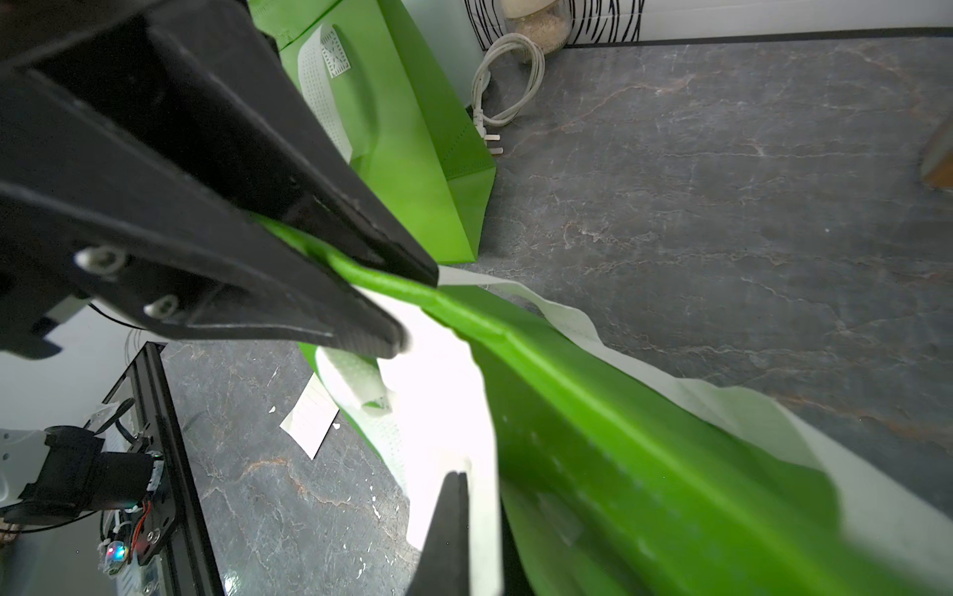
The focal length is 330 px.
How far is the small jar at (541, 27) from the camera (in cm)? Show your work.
True span ≈ 7.9 cm
Edges: (507, 27), (571, 27)
Apparent span = 571 − 507 = 64 px
Depth = focal length × true span / apparent span = 330 × 7.9 / 64 = 40.7 cm
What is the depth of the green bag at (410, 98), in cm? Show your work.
True span ≈ 9.8 cm
Edges: (349, 139), (445, 76)
Apparent span = √((445 − 349)² + (139 − 76)²) = 115 px
Depth = focal length × true span / apparent span = 330 × 9.8 / 115 = 28.1 cm
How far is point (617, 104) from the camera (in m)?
0.357
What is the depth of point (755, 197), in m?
0.258
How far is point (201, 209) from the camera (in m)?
0.064
